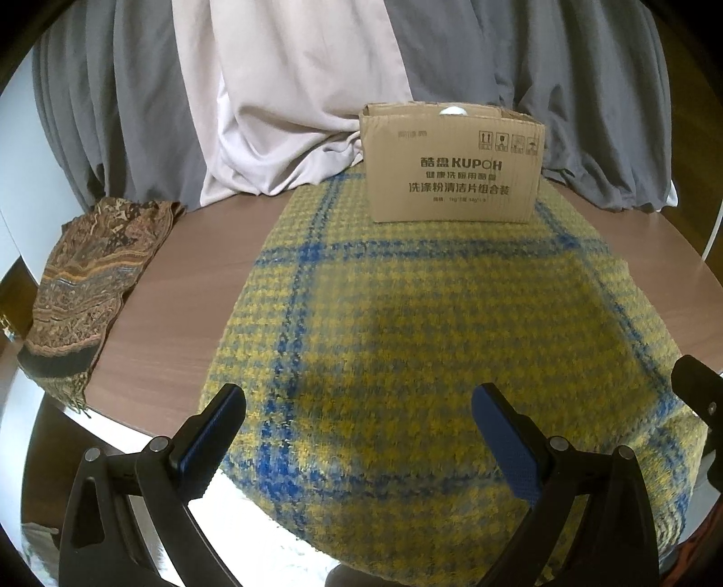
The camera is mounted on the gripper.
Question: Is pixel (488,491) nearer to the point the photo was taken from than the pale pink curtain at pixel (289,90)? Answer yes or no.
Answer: yes

